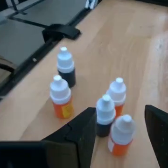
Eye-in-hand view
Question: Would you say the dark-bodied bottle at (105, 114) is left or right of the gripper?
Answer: left

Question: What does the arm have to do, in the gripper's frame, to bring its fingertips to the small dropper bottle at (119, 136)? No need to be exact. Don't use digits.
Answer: left: zero centimetres / down: two centimetres / back: one centimetre

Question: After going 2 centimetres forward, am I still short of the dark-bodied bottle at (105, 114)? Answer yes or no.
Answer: no

